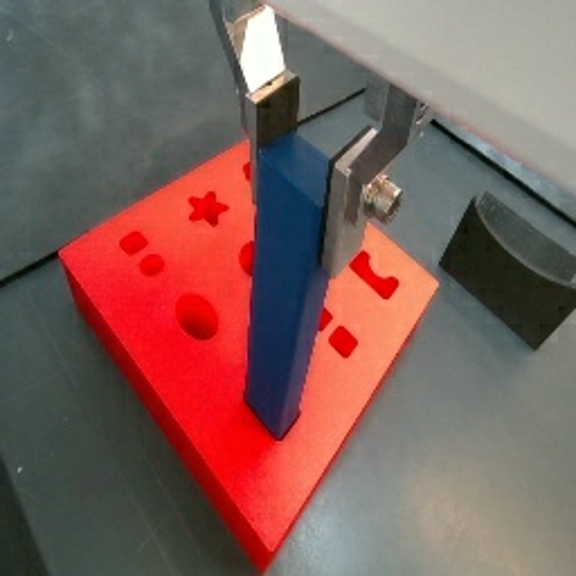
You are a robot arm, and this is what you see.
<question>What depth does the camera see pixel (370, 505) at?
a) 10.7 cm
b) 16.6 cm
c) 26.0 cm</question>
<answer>c</answer>
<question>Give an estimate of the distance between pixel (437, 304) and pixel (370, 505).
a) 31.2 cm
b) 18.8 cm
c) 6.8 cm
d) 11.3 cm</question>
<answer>b</answer>
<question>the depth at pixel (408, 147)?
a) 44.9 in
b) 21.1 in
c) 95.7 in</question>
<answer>b</answer>
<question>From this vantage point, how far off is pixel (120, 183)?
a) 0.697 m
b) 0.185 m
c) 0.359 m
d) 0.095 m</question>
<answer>c</answer>
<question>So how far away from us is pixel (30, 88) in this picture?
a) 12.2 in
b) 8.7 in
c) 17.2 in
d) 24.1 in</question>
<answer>a</answer>
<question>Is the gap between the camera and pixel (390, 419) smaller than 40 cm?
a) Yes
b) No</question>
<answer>a</answer>
